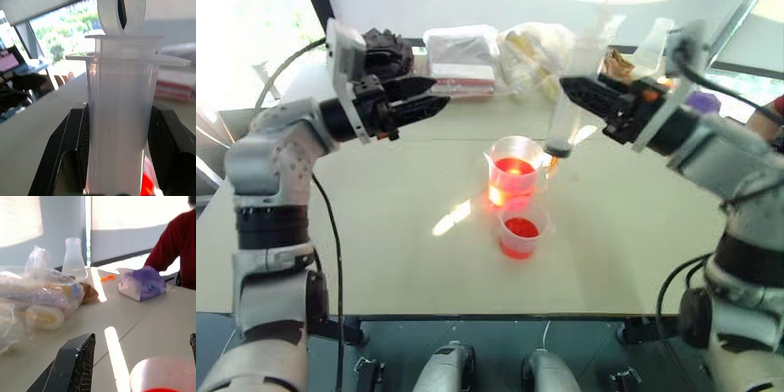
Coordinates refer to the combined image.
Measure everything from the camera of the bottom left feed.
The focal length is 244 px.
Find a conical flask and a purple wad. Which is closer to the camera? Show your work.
Conical flask: at (74, 253), depth ≈ 77.5 cm
Purple wad: at (139, 284), depth ≈ 68.5 cm
Compare the depths: 68.5 < 77.5
Answer: purple wad
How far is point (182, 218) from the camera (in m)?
1.016
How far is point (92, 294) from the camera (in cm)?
67.7
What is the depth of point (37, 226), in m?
0.942
